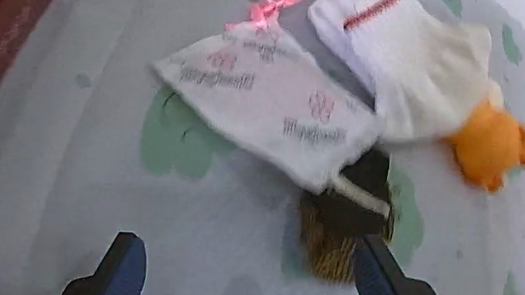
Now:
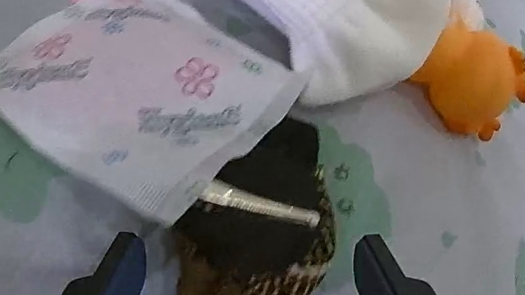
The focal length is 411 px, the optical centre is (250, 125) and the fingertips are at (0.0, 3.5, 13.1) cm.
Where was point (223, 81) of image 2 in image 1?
[335, 112]
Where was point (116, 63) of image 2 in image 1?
[269, 83]
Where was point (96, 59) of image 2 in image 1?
[257, 78]
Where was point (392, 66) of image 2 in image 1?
[441, 125]
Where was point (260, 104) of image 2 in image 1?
[358, 132]
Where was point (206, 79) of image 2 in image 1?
[326, 108]
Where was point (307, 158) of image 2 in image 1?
[382, 175]
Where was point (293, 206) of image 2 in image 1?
[376, 202]
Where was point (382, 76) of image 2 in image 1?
[434, 131]
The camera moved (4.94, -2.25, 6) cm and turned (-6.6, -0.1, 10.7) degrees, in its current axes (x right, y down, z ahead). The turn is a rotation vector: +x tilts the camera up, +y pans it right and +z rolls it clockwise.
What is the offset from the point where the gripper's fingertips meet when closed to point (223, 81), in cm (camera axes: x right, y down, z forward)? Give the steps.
In image 1: (335, 112)
Lens distortion: small
Without the rotation = (335, 112) rotated by (6.6, 0.1, -10.7) degrees = (328, 49)
Shift in x = 328 - 223 = 105 px
Pixels from centre = 328 - 250 = 78 px
Depth = (focal length × move right - pixels from centre × move ahead) / shift = (411 × 4.94 - 78 × 6) / 105 = (2030.34 - 468) / 105 = 1562.34 / 105 = 14.9 cm
Right of the camera = (x - centre x) × depth / focal length = (223 - 250) × 14.9 / 411 = -1.0 cm
Down from the camera = (y - centre y) × depth / focal length = (81 - 125) × 14.9 / 411 = -1.6 cm
From the fingertips = (right, down, depth) - fingertips = (-1.0, -1.6, 14.9) - (0.0, 3.5, 13.1) = (-1.0, -5.1, 1.8) cm
Between the fingers? no
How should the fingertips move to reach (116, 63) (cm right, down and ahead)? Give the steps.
In image 1: (269, 83)
Lens distortion: small
Without the rotation = (269, 83) rotated by (6.6, 0.1, -10.7) degrees = (257, 32)
Shift in x = 257 - 116 = 141 px
Pixels from centre = 257 - 250 = 7 px
Depth = (focal length × move right - pixels from centre × move ahead) / shift = (411 × 4.94 - 7 × 6) / 141 = (2030.34 - 42) / 141 = 1988.34 / 141 = 14.1 cm
Right of the camera ≈ -4.8 cm
Down from the camera ≈ -2.2 cm
From the fingertips = (right, down, depth) - fingertips = (-4.8, -2.2, 14.1) - (0.0, 3.5, 13.1) = (-4.8, -5.7, 1.0) cm
Between the fingers? no
